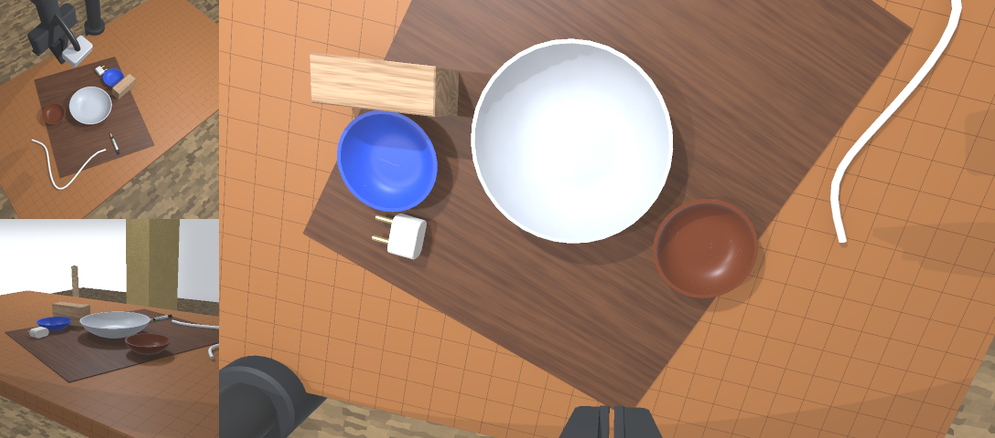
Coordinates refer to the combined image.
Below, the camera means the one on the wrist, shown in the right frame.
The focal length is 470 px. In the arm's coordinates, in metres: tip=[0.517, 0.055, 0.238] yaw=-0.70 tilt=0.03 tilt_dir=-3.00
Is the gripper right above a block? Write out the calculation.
Block: at (384, 85)
Spot straight below the gripper: (623, 193)
Error right in the picture ≈ -0.174 m
Error up in the picture ≈ 0.082 m
Picture right, in the arm's axes = (cos(yaw), sin(yaw)) = (cos(-0.70), sin(-0.70)) = (0.765, -0.644)
Picture up, in the arm's axes = (-sin(yaw), cos(yaw)) = (0.644, 0.765)
Move = error right · picture right + error up · picture up = -0.174 · (0.765, -0.644) + 0.082 · (0.644, 0.765) = (-0.080, 0.175) m
New position = tip + move = (0.517, 0.055) + (-0.080, 0.175) = (0.437, 0.230) m
Length of the move = √((-0.080)² + 0.175²) = 0.192 m
Lined up (within 0.02 m)? 0.192 ≥ 0.02, so no
